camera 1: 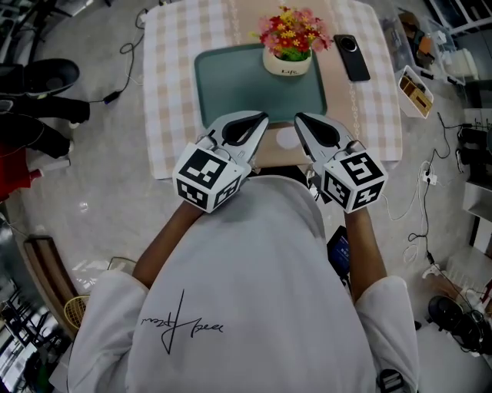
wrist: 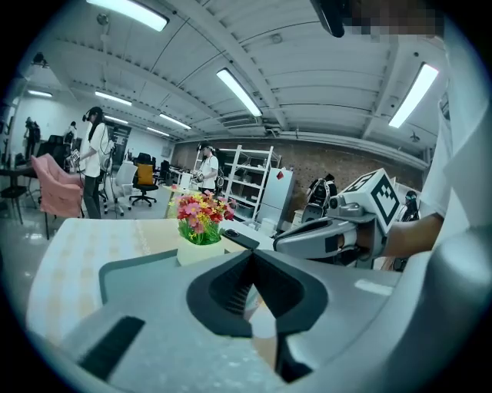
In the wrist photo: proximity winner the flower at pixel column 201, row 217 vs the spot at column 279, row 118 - The flower at pixel column 201, row 217
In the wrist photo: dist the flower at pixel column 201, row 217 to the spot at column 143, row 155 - 10.7 ft
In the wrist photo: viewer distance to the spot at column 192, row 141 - 15.4 ft
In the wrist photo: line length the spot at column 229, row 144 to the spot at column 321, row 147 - 10.1 ft
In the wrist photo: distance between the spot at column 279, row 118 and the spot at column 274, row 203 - 6.5 ft
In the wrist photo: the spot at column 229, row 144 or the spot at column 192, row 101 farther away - The spot at column 229, row 144
